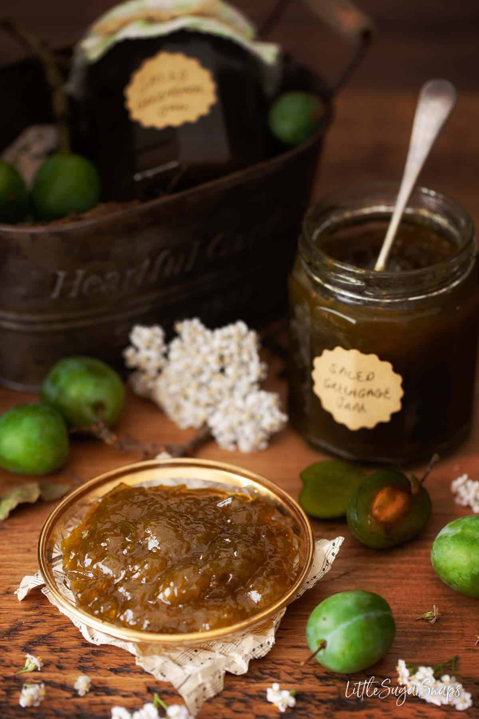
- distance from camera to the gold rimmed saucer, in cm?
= 52.7
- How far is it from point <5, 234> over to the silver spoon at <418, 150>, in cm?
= 17.2
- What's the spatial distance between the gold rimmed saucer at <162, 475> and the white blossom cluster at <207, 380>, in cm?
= 7.1
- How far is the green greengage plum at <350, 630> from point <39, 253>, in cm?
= 21.2
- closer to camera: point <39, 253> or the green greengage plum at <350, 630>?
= green greengage plum at <350, 630>
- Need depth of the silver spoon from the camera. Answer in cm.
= 53.6
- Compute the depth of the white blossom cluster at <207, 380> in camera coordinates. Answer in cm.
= 58.6
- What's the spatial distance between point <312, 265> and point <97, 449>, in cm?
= 12.6
